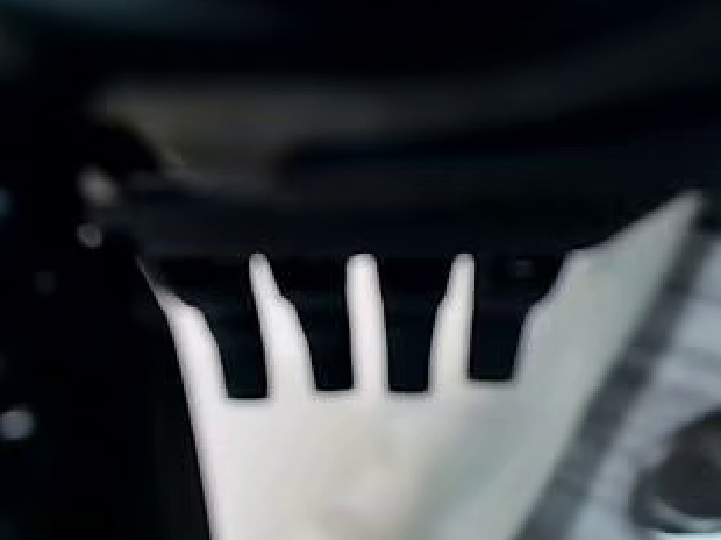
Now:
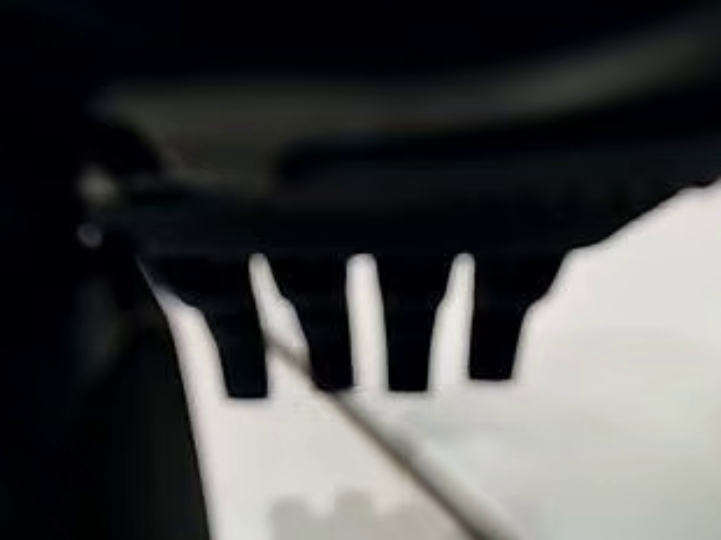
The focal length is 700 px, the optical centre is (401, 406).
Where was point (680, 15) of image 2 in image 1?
on the gripper
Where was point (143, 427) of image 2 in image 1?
on the gripper
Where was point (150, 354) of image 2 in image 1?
on the gripper
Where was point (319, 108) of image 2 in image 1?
on the gripper
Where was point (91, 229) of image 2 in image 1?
on the gripper
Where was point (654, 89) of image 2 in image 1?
on the gripper
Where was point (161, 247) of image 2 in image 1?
on the gripper
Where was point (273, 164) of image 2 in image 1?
on the gripper
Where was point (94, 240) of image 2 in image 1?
on the gripper
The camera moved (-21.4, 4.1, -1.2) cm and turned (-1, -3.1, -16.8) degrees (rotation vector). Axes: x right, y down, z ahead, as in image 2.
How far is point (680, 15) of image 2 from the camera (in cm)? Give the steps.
Match in image 1: it moves with the camera, so can't triangulate
Depth by eye ≈ 5.7 cm
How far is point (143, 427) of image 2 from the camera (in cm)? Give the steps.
Match in image 1: it moves with the camera, so can't triangulate
Depth by eye ≈ 7.9 cm
